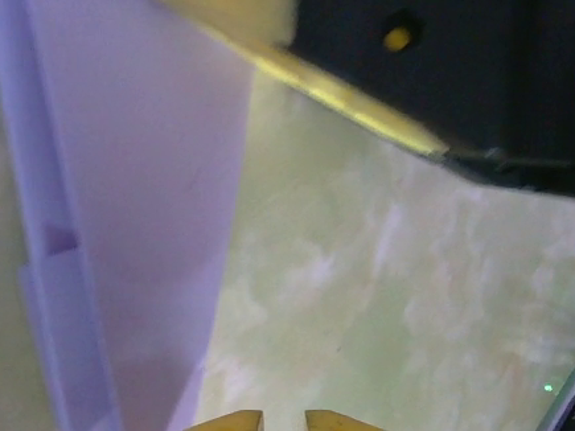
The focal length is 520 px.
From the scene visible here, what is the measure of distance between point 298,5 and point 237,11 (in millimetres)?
11

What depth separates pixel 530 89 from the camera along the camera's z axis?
76 millimetres

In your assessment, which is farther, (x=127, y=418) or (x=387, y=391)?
(x=387, y=391)

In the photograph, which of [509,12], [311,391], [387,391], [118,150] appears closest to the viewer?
[509,12]

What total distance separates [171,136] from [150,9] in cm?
2.4

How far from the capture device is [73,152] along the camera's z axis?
94 millimetres

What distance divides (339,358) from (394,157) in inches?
2.43

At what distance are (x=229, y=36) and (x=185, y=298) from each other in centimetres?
5.6

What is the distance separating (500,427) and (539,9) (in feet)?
0.684

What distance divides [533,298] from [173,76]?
0.652ft

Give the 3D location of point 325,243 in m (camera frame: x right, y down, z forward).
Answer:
(0.010, 0.008, 0.141)

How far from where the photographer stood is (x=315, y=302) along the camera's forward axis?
0.141 metres

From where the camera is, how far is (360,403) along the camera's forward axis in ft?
0.523

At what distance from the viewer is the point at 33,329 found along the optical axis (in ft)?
0.304

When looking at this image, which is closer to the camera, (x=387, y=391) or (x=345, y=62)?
(x=345, y=62)

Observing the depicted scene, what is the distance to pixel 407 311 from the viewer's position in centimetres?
17.1

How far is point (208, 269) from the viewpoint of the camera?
0.382 feet

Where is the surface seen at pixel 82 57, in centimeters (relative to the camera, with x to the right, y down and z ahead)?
(-3.7, -2.8, 9.4)

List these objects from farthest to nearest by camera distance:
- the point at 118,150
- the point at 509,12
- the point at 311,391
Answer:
the point at 311,391
the point at 118,150
the point at 509,12

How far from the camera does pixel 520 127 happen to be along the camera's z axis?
3.01 inches

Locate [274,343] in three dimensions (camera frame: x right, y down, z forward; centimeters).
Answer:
(-0.3, 3.3, 13.2)

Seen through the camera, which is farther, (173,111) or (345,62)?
(173,111)

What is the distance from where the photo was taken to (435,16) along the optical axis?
73 millimetres
